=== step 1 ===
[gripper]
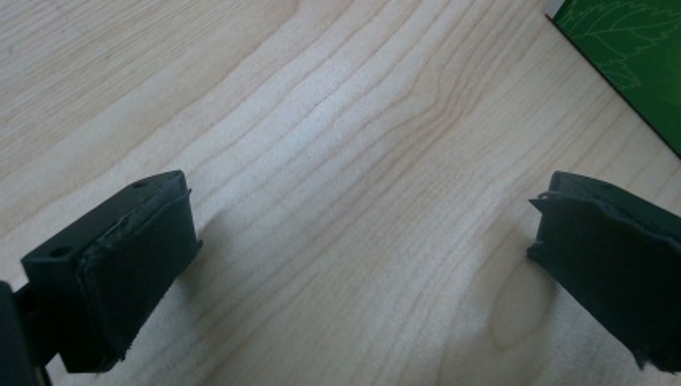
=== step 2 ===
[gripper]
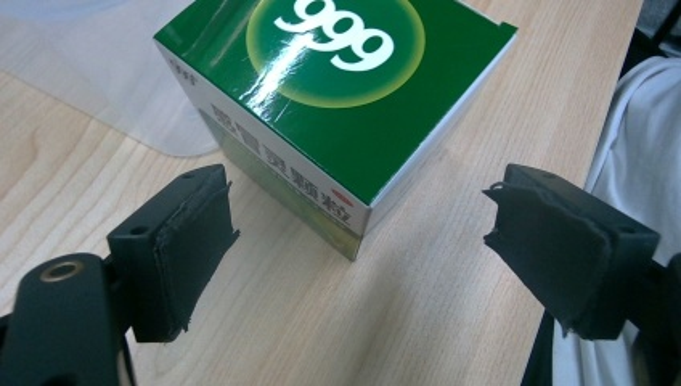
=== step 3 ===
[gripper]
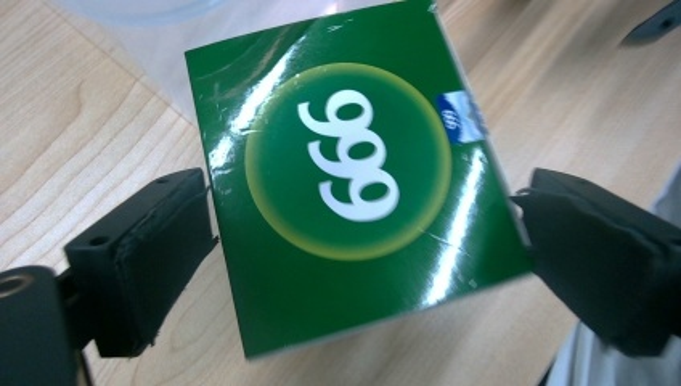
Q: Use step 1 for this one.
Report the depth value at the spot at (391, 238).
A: Around 95 mm
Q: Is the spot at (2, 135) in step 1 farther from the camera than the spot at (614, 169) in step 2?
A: Nope
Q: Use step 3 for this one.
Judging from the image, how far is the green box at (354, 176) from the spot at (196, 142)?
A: Around 111 mm
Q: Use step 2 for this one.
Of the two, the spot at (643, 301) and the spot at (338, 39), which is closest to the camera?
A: The spot at (643, 301)
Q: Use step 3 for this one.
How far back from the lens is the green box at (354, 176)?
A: Around 92 mm
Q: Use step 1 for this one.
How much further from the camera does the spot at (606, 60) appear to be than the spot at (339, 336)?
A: Around 26 mm
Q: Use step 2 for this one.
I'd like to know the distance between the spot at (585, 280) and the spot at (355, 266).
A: Around 97 mm
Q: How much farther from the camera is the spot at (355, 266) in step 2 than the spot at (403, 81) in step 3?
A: 59 mm
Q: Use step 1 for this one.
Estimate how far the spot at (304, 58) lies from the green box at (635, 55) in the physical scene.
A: Around 102 mm
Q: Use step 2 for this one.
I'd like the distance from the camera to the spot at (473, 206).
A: Around 167 mm
